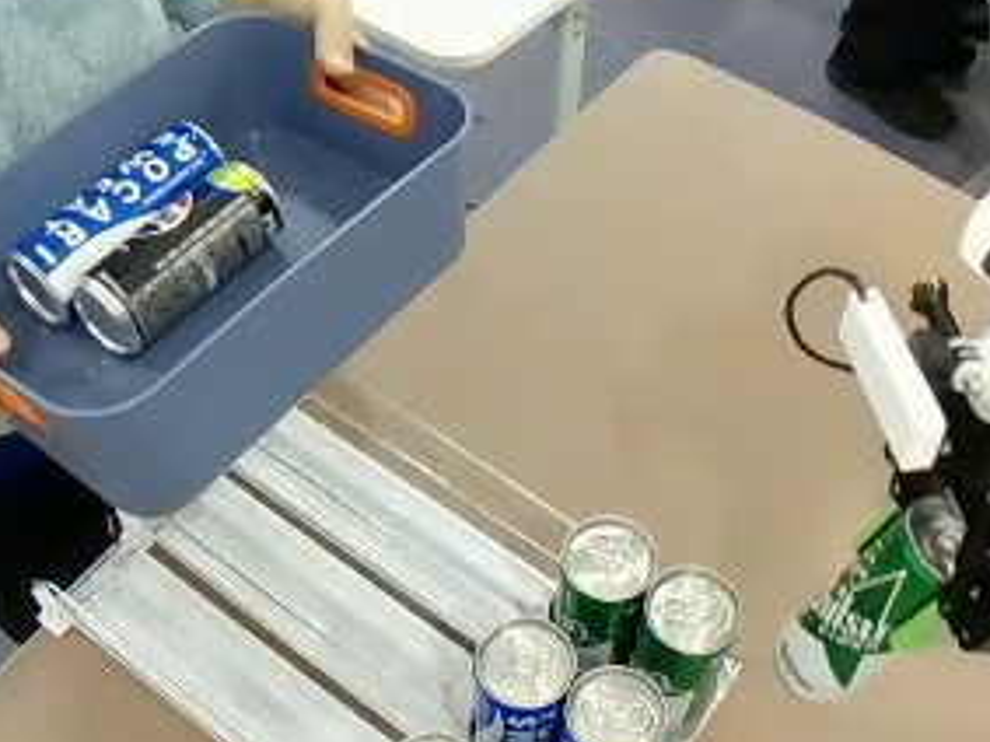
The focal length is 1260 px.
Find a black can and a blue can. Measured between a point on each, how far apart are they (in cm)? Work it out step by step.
Black can: at (138, 295), depth ≈ 62.6 cm
Blue can: at (152, 183), depth ≈ 66.8 cm
Offset in the image plane ≈ 6.9 cm
Depth offset = 66.8 - 62.6 = 4.2 cm
Straight-line distance = sqrt(offset in the image plane^2 + depth offset^2) = sqrt(6.9^2 + 4.2^2) = 8.1 cm
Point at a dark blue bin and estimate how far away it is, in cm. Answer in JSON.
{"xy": [152, 425], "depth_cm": 57.5}
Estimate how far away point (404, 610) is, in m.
0.803
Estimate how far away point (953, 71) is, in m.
2.467
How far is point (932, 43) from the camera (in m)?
2.272
